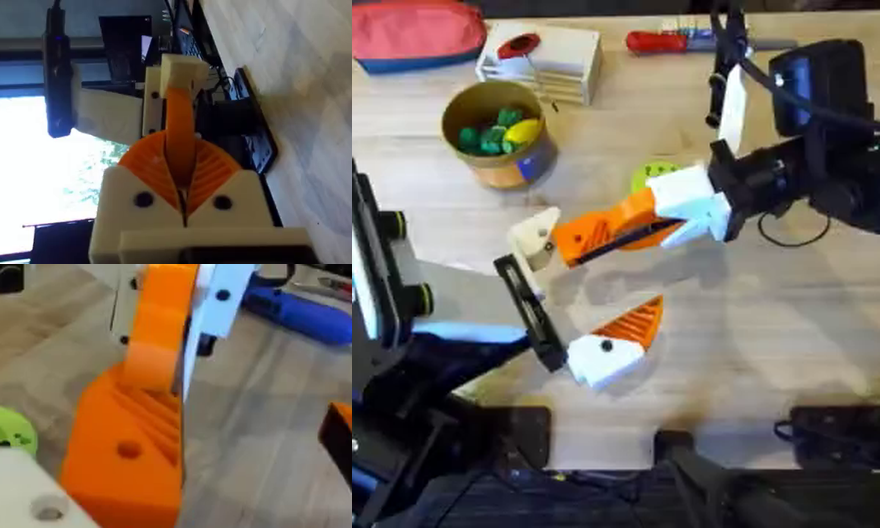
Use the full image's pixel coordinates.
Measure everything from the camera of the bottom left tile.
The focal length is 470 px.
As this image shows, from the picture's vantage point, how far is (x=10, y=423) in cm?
37.6

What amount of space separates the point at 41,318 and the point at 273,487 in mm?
341

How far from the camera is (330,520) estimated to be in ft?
1.310

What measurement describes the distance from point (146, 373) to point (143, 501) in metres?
0.056

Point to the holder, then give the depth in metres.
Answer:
(23, 522), 0.107 metres

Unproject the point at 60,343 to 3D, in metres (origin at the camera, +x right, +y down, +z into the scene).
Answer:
(-0.134, -0.060, 0.529)

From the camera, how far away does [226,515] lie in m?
0.376

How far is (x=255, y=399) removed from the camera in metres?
0.520

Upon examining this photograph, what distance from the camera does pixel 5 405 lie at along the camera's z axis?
42.1 cm

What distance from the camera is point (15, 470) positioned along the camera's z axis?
123 mm

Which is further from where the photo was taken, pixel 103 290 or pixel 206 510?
pixel 103 290

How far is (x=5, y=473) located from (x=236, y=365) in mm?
467

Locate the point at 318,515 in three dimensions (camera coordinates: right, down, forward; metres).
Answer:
(0.113, 0.097, 0.400)

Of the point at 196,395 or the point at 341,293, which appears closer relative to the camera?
the point at 196,395

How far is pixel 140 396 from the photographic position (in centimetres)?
16.9

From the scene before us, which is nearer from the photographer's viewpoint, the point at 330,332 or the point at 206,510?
the point at 206,510

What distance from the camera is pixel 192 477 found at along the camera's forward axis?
402 millimetres

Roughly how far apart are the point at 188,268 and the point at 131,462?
0.250ft
